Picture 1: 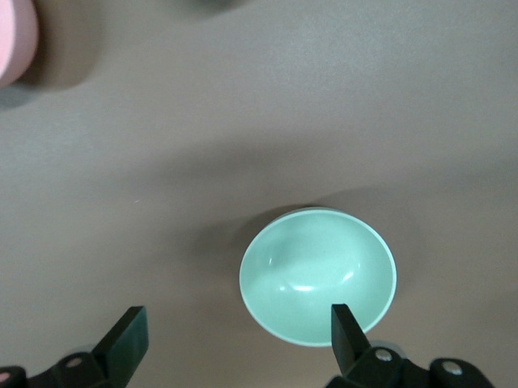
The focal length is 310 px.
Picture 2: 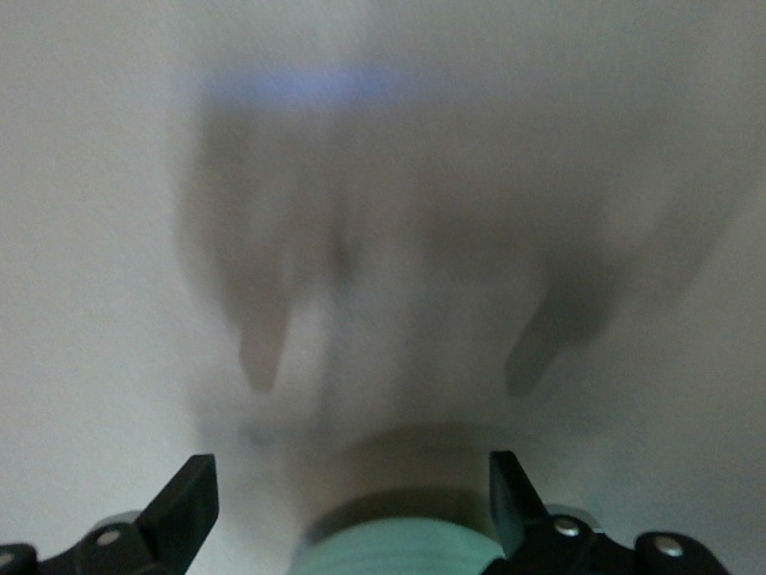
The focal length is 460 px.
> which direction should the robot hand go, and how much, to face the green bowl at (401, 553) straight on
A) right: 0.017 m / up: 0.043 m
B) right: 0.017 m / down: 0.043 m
B
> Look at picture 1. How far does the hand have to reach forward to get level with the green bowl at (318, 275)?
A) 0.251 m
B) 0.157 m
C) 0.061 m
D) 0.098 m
B
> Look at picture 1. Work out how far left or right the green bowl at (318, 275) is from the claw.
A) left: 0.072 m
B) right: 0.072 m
B
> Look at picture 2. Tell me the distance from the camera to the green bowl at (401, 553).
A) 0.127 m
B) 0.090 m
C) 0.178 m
C
